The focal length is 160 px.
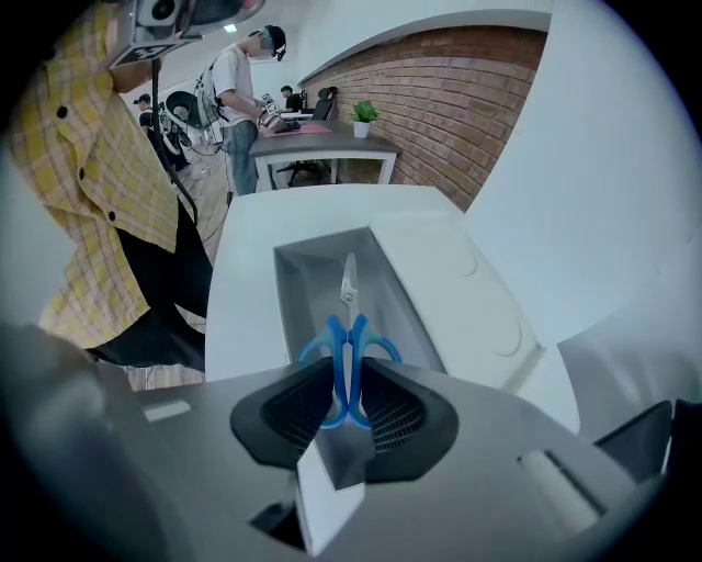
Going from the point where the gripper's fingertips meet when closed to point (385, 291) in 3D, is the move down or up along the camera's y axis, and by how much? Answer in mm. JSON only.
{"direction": "up", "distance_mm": 34}

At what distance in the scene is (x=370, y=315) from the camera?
212 mm

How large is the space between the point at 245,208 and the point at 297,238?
166mm

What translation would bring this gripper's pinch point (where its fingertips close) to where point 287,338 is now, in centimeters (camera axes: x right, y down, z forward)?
(-4.7, 0.0, 2.8)

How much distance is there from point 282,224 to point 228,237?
103 millimetres

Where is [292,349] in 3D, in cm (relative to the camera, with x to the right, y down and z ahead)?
(-5.2, 6.5, 13.7)

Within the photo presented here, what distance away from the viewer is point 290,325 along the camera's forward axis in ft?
0.513

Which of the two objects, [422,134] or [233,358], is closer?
[233,358]

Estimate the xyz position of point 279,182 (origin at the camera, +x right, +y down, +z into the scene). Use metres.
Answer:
(-0.866, -1.162, 1.768)

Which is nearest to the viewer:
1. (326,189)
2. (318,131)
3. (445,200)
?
(326,189)

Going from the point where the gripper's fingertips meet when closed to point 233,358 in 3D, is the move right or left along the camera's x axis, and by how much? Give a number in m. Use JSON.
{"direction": "left", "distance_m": 0.131}

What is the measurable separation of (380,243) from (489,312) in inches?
5.71

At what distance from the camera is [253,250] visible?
248 millimetres

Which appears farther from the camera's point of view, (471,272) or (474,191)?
(474,191)

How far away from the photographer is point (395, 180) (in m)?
0.945

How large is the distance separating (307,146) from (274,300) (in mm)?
781

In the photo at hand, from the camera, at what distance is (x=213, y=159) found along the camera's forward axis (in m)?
2.078

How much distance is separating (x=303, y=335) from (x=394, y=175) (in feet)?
3.598

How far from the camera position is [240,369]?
0.507ft

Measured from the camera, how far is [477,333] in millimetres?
133

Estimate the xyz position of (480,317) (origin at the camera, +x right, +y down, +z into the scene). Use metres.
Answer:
(0.135, 0.041, 0.142)

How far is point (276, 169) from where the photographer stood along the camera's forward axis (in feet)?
6.038

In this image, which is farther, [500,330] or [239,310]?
[239,310]

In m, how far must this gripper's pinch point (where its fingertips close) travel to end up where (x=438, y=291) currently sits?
0.112

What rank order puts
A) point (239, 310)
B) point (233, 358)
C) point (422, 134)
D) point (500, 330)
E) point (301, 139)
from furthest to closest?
point (301, 139), point (422, 134), point (239, 310), point (233, 358), point (500, 330)

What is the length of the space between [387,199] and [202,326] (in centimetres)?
123.4

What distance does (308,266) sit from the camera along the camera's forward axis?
23.1 centimetres
